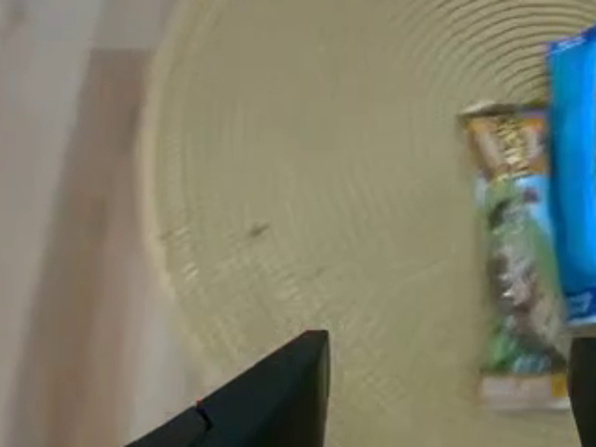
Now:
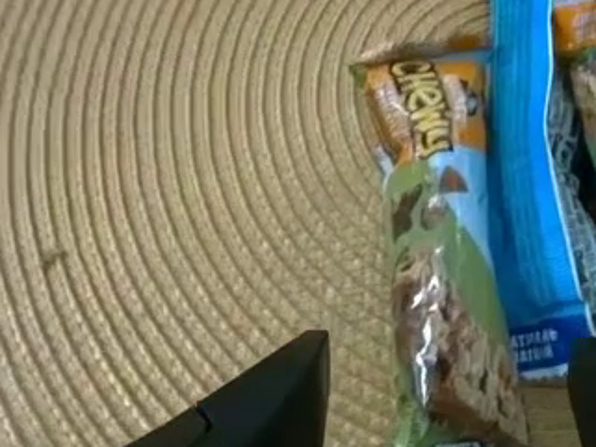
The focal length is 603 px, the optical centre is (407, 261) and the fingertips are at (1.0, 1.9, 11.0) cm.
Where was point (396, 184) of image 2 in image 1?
[491, 195]
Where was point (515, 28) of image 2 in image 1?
[570, 97]
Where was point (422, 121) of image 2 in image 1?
[510, 156]
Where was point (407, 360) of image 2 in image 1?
[499, 304]
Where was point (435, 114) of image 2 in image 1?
[519, 152]
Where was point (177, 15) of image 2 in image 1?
[338, 71]
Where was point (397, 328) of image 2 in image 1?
[492, 284]
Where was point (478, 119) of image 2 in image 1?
[546, 155]
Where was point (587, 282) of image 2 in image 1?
out of view
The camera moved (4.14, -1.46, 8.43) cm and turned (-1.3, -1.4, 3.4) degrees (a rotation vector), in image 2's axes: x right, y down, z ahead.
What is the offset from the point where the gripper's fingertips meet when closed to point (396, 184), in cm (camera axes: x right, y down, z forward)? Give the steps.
Match in image 1: (491, 195)
Lens distortion: small
Corrected for the turn = (491, 195) rotated by (1.3, 1.4, -3.4) degrees = (502, 176)
Parallax in x = 502 - 396 = 106 px
Pixels from centre = 502 - 407 = 95 px
Depth = (focal length * move right - pixels from centre * move ahead) / parallax = (603 * 4.14 - 95 * 8.43) / 106 = (2496.42 - 800.85) / 106 = 1695.57 / 106 = 16.0 cm
Right of the camera = (x - centre x) * depth / focal length = (396 - 407) * 16.0 / 603 = -0.3 cm
Down from the camera = (y - centre y) * depth / focal length = (184 - 261) * 16.0 / 603 = -2.0 cm
Offset = (right, down, depth) - fingertips = (-0.3, -2.0, 16.0) - (1.0, 1.9, 11.0) = (-1.3, -3.9, 5.0) cm
Is that point where the fingertips would close? no
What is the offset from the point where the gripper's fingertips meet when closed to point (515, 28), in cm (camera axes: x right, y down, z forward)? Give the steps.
Match in image 1: (570, 97)
Lens distortion: small
Corrected for the turn = (570, 97) rotated by (1.3, 1.4, -3.4) degrees = (576, 71)
Parallax in x = 576 - 515 = 61 px
Pixels from centre = 576 - 407 = 169 px
Depth = (focal length * move right - pixels from centre * move ahead) / parallax = (603 * 4.14 - 169 * 8.43) / 61 = (2496.42 - 1424.67) / 61 = 1071.75 / 61 = 17.6 cm
Right of the camera = (x - centre x) * depth / focal length = (515 - 407) * 17.6 / 603 = 3.2 cm
Down from the camera = (y - centre y) * depth / focal length = (28 - 261) * 17.6 / 603 = -6.8 cm
Offset = (right, down, depth) - fingertips = (3.2, -6.8, 17.6) - (1.0, 1.9, 11.0) = (2.2, -8.7, 6.6) cm
Is that point where the fingertips would close? no
